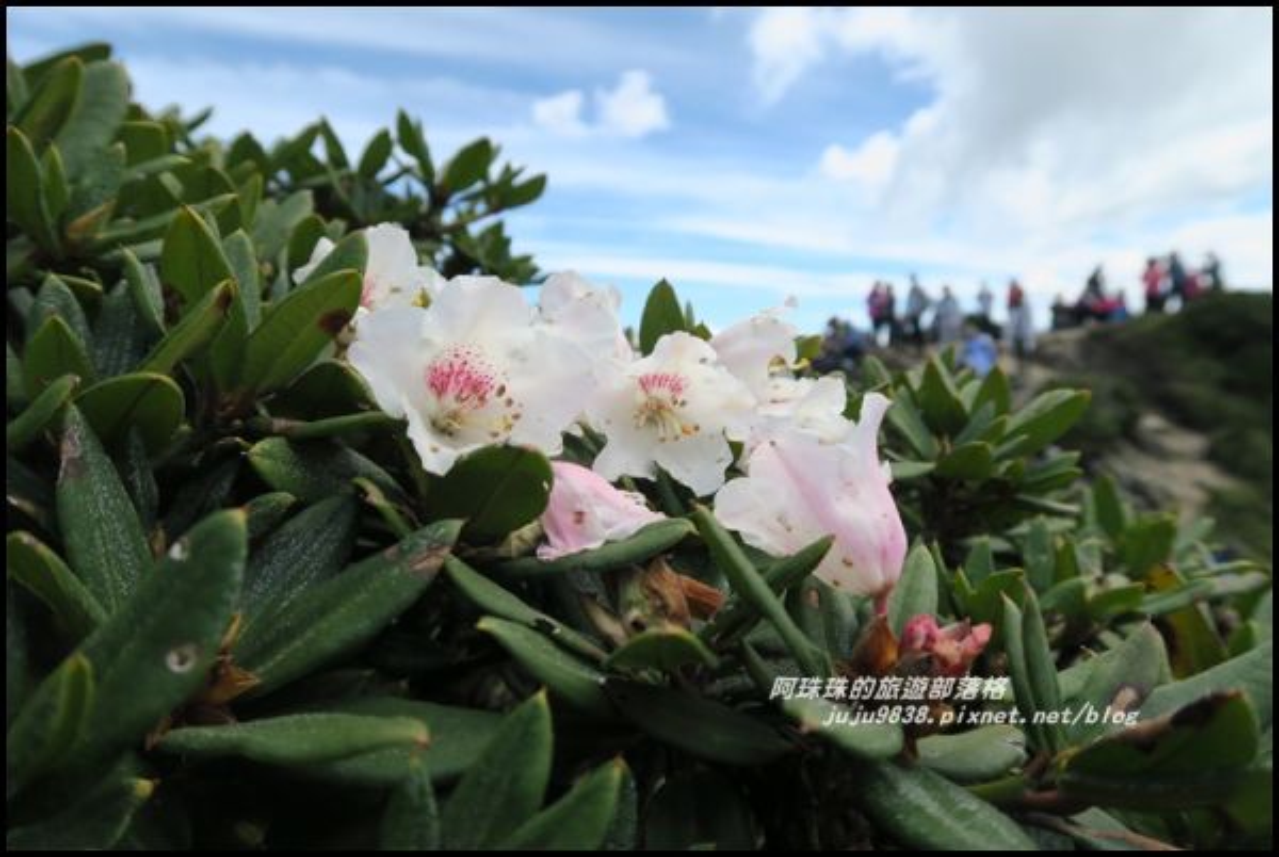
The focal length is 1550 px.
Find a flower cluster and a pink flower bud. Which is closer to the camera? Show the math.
Flower cluster: pixel (636, 410), depth: about 40.3 cm
Pink flower bud: pixel (589, 512), depth: about 36.1 cm
Depths: 36.1 < 40.3
Closer to the camera: pink flower bud
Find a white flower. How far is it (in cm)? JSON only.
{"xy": [472, 372], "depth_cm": 37.7}
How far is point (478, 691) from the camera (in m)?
0.354
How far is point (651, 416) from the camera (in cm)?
40.3
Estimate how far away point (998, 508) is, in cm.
59.3
